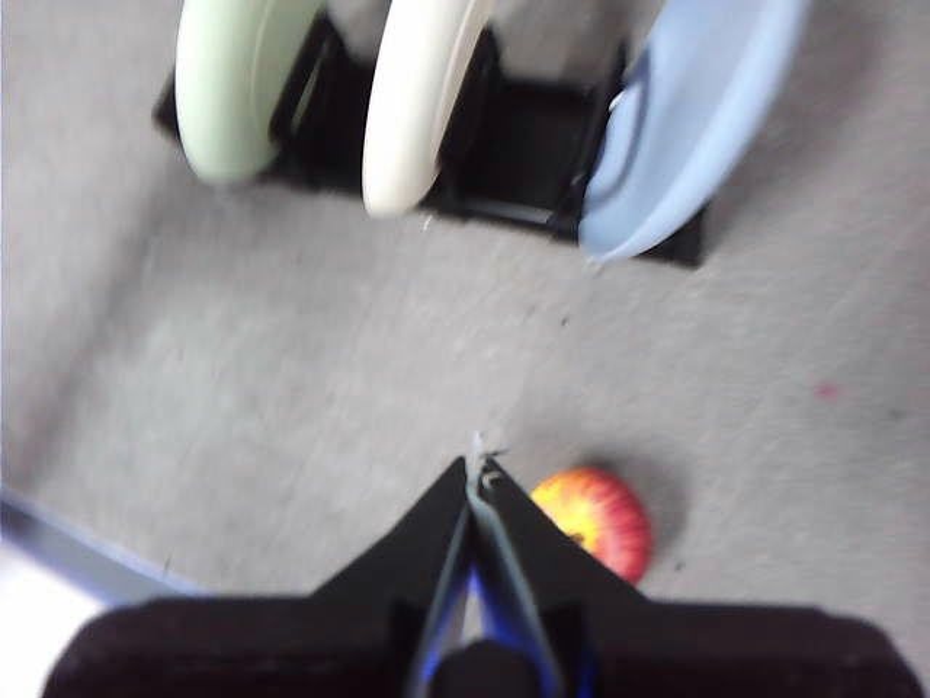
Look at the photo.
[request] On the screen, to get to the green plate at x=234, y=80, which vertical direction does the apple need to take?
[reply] up
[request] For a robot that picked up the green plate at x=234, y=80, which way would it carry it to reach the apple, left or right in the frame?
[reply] right
